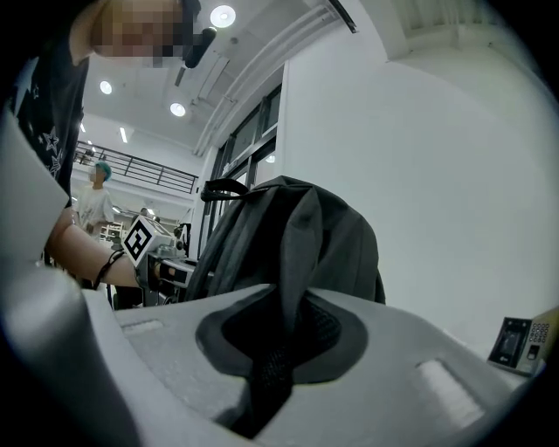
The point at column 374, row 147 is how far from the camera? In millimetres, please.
Estimated at 554 mm.
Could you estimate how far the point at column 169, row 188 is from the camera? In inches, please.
Roughly 144.9 in.
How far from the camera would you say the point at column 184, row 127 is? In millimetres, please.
Around 3610 mm.
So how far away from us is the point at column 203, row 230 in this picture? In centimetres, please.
Around 355.2 cm.
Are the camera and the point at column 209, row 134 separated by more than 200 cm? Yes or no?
Yes.
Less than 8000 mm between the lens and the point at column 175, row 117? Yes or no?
Yes.
